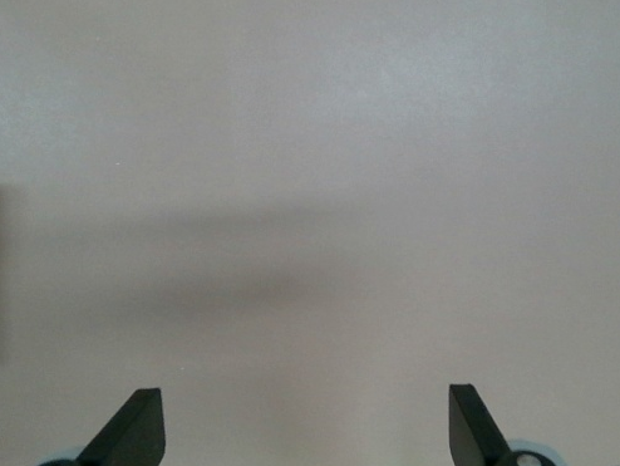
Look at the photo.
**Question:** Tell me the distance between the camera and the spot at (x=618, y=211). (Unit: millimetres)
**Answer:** 605

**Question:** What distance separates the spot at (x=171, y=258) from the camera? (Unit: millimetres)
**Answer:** 659

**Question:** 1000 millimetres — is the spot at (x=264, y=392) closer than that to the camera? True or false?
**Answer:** True

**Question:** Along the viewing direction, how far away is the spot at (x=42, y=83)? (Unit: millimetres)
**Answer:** 621

